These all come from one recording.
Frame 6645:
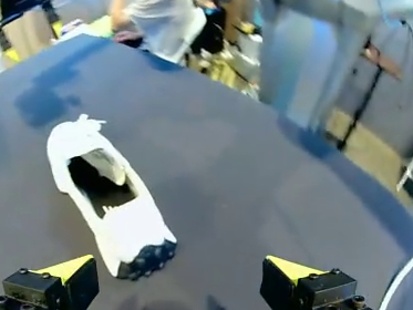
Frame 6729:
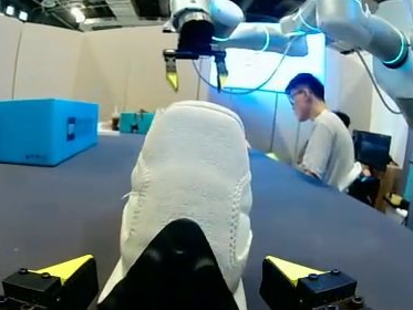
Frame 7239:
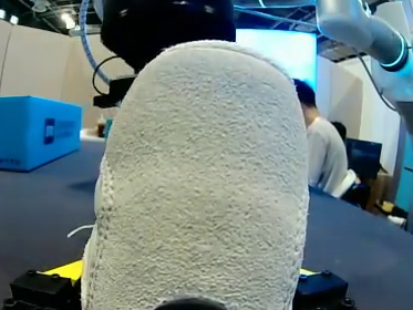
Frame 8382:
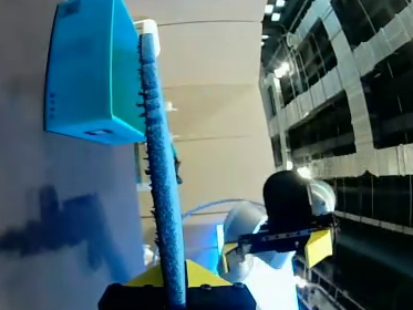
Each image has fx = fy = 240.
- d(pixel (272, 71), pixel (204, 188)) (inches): 220.7
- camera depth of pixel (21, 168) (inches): 11.0
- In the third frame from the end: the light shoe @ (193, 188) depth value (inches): 3.5
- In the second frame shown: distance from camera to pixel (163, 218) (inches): 3.4
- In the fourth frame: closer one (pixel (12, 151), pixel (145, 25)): pixel (12, 151)
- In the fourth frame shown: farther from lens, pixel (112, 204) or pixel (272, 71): pixel (272, 71)
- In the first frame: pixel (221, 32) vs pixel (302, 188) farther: pixel (221, 32)
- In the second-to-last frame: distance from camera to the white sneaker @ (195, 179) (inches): 2.2
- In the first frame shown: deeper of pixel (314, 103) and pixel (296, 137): pixel (314, 103)
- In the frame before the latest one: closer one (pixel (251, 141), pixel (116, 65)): pixel (251, 141)
